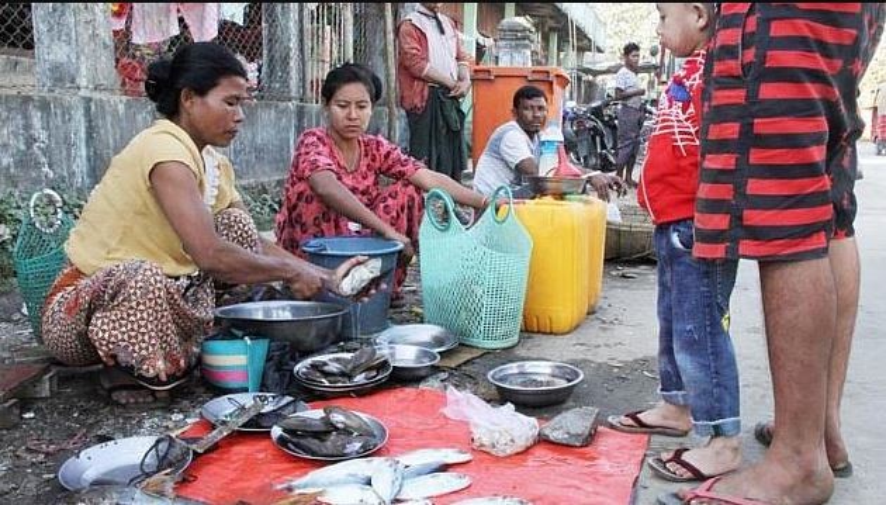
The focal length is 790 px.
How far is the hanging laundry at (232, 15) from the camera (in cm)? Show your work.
Edges: (220, 5), (247, 4)
Actual size ≈ 21.4 cm
Size in the image = sqrt((247 - 220)^2 + (5 - 4)^2) = 27 px
Depth = focal length * actual size / size in the image = 790 * 21.4 / 27 = 626.1 cm
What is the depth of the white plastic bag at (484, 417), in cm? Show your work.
Edges: (441, 410), (538, 439)
Actual size ≈ 31.0 cm
Size in the image = sqrt((538 - 441)^2 + (439 - 410)^2) = 101 px
Depth = focal length * actual size / size in the image = 790 * 31.0 / 101 = 242.5 cm
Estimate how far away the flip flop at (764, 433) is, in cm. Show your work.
Edges: (765, 422), (765, 447)
Actual size ≈ 8.0 cm
Size in the image = 447 - 422 = 25 px
Depth = focal length * actual size / size in the image = 790 * 8.0 / 25 = 252.8 cm
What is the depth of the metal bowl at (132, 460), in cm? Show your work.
Edges: (56, 475), (192, 450)
Actual size ≈ 38.1 cm
Size in the image = sqrt((192 - 56)^2 + (475 - 450)^2) = 138 px
Depth = focal length * actual size / size in the image = 790 * 38.1 / 138 = 218.1 cm
